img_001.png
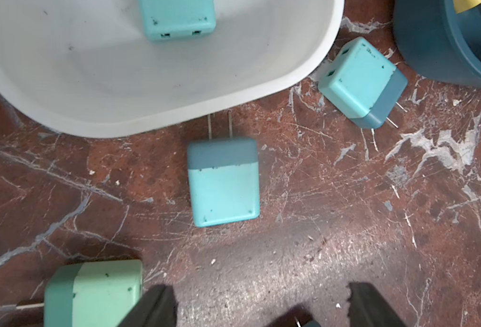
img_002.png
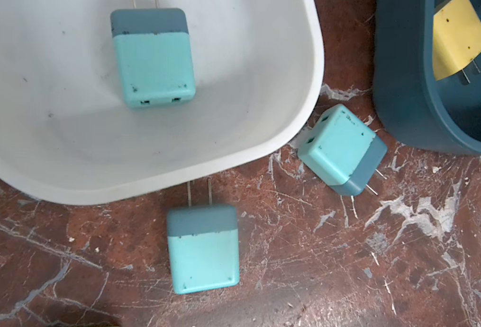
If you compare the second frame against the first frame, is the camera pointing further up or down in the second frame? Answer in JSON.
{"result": "up"}
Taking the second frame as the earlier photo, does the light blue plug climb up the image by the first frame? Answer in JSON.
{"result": "yes"}
